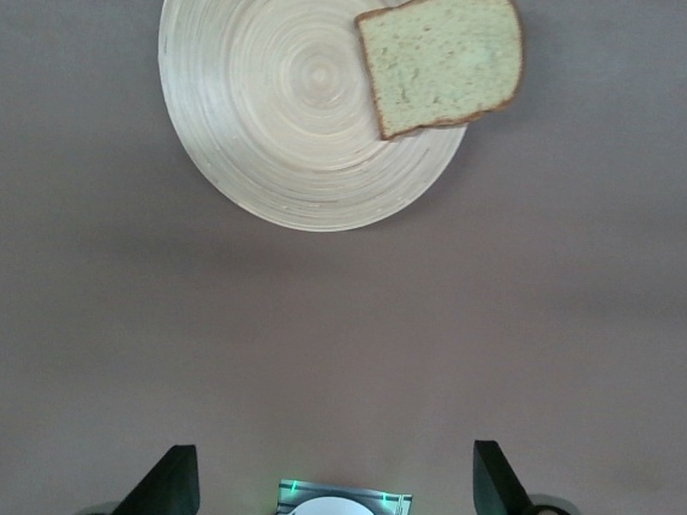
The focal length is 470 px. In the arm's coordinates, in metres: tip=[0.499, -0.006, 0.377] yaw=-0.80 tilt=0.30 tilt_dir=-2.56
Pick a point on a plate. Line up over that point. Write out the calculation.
Plate: at (268, 114)
Going straight down, the gripper lands at: (376, 207)
Gap right in the image ≈ -0.112 m
Gap up in the image ≈ 0.095 m
Image right, in the arm's axes = (cos(yaw), sin(yaw)) = (cos(-0.80), sin(-0.80)) = (0.697, -0.717)
Image up, in the arm's axes = (-sin(yaw), cos(yaw)) = (0.717, 0.697)
Move = gap right × image right + gap up × image up = -0.112 × (0.697, -0.717) + 0.095 × (0.717, 0.697) = (-0.010, 0.147) m
New position = tip + move = (0.499, -0.006) + (-0.010, 0.147) = (0.489, 0.141) m
Length of the move = √((-0.010)² + 0.147²) = 0.147 m
Lined up before the move (within 0.02 m)? 0.147 ≥ 0.02, so no
